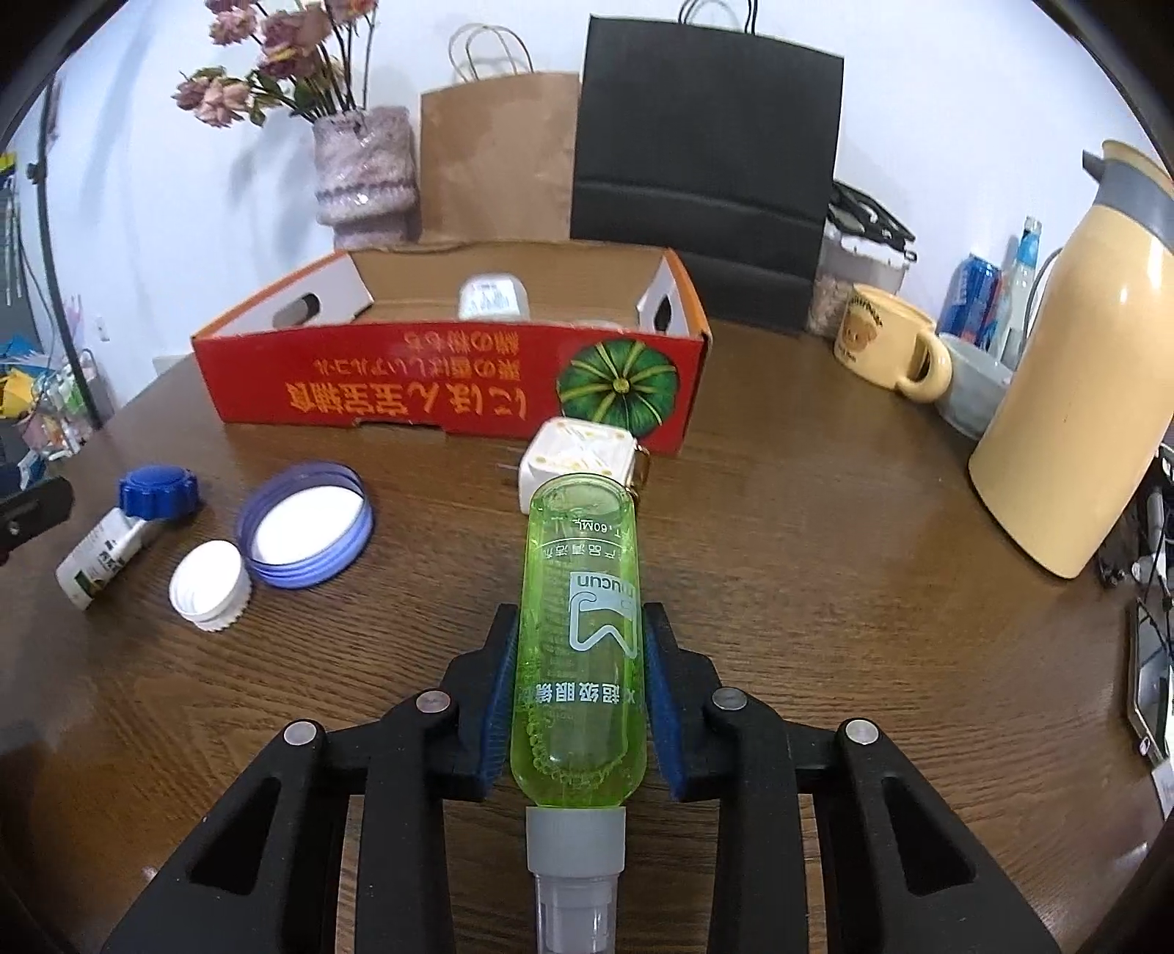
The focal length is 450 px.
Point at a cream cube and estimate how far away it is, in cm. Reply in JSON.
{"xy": [578, 458], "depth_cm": 18.3}
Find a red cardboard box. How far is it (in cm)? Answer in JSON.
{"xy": [448, 381], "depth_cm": 21.9}
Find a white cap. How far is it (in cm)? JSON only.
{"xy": [208, 583], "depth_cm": 13.8}
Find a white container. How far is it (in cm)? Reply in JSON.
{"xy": [492, 293], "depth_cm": 23.6}
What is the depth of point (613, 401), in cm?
21.9
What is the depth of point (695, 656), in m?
0.092
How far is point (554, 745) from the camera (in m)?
0.083
